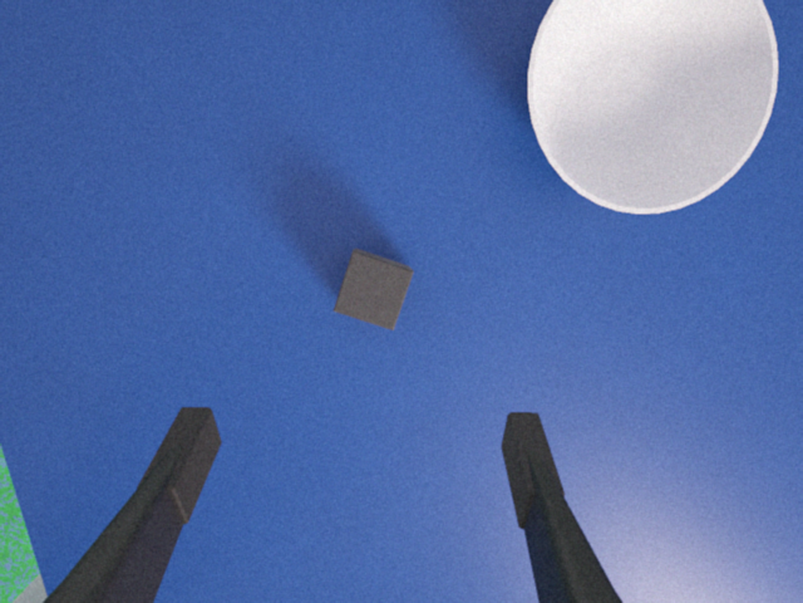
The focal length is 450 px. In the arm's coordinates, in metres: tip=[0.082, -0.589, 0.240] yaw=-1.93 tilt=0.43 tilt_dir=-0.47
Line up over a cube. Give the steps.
Cube: at (373, 289)
Where the gripper would land: (369, 318)
Error right in the picture: about 0.002 m
Error up in the picture: about 0.019 m
Picture right, in the arm's axes = (cos(yaw), sin(yaw)) = (cos(-1.93), sin(-1.93)) = (-0.352, -0.936)
Picture up, in the arm's axes = (-sin(yaw), cos(yaw)) = (0.936, -0.352)
Move = error right * picture right + error up * picture up = 0.002 * (-0.352, -0.936) + 0.019 * (0.936, -0.352) = (0.017, -0.009) m
Goal = tip + move = (0.082, -0.589) + (0.017, -0.009) = (0.099, -0.598) m
Distance to move = sqrt(0.017^2 + (-0.009)^2) = 0.019 m
Already lined up (within 0.02 m)? 0.019 < 0.02, so yes
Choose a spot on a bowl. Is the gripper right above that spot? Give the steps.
Bowl: at (651, 96)
Where the gripper would land: (369, 318)
Error right in the picture: about 0.190 m
Error up in the picture: about 0.149 m
Picture right, in the arm's axes = (cos(yaw), sin(yaw)) = (cos(-1.93), sin(-1.93)) = (-0.352, -0.936)
Picture up, in the arm's axes = (-sin(yaw), cos(yaw)) = (0.936, -0.352)
Move = error right * picture right + error up * picture up = 0.190 * (-0.352, -0.936) + 0.149 * (0.936, -0.352) = (0.073, -0.230) m
Goal = tip + move = (0.082, -0.589) + (0.073, -0.230) = (0.155, -0.819) m
Distance to move = sqrt(0.073^2 + (-0.230)^2) = 0.241 m
Lined up (within 0.02 m)? 0.241 >= 0.02, so no
